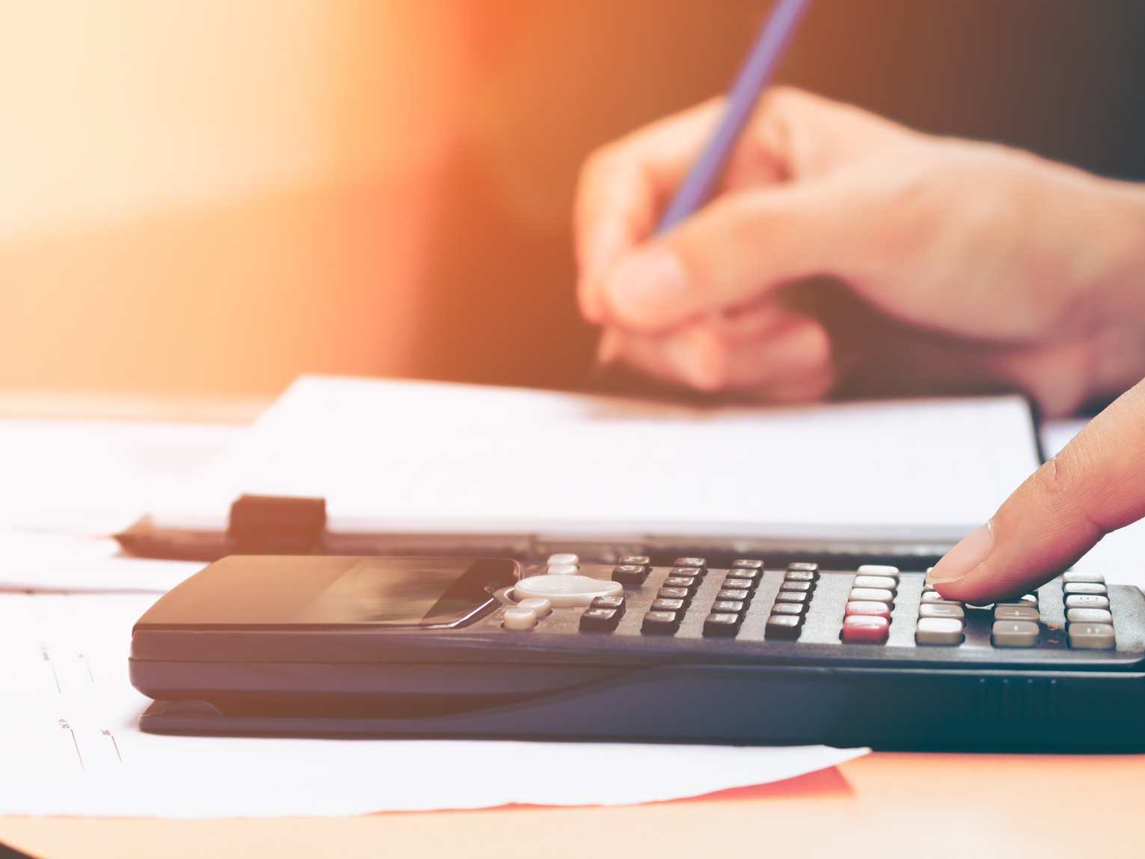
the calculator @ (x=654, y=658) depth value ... 19.5 cm.
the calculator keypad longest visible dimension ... 8.3 cm.
